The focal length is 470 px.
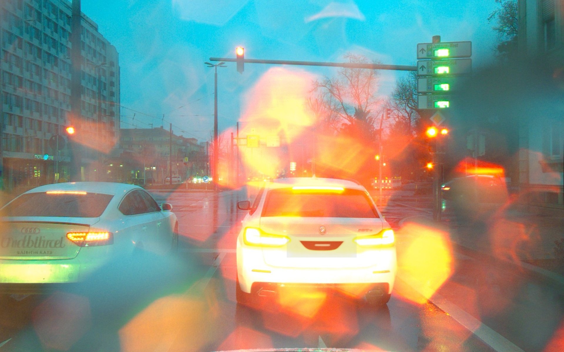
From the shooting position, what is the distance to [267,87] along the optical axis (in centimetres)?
6849

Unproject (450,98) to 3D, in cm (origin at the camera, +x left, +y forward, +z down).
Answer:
(-562, 1625, -245)

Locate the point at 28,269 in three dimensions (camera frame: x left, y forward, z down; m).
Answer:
(2.66, 4.90, 0.95)

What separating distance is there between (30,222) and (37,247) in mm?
273

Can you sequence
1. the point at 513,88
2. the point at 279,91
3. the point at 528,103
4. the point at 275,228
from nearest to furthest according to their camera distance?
1. the point at 275,228
2. the point at 513,88
3. the point at 528,103
4. the point at 279,91

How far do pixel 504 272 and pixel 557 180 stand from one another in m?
10.4

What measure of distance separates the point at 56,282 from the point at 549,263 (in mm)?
7817

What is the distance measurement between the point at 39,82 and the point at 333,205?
83826mm

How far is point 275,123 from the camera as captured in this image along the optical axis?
2728 inches

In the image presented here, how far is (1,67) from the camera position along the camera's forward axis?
6616 centimetres

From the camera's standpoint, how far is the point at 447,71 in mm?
18188

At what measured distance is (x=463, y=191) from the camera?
2535 cm

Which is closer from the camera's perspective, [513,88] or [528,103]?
[513,88]

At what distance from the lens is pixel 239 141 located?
226 ft

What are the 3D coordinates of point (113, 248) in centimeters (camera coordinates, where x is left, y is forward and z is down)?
(191, 525, 79)

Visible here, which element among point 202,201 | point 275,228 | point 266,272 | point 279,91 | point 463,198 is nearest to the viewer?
point 266,272

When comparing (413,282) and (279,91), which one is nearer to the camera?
(413,282)

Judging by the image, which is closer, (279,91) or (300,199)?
(300,199)

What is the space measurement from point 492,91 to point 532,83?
10.1 feet

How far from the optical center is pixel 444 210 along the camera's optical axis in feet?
15.7

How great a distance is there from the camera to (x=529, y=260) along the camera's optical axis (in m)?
8.42

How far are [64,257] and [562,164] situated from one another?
16.1 meters

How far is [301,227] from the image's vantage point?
4866 millimetres
